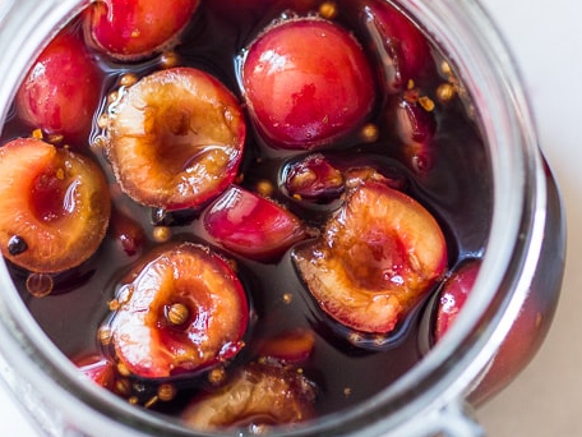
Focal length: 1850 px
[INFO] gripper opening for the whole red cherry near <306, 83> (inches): 1
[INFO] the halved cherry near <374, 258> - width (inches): 1
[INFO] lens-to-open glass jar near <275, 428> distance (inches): 12
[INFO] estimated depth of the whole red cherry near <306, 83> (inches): 12
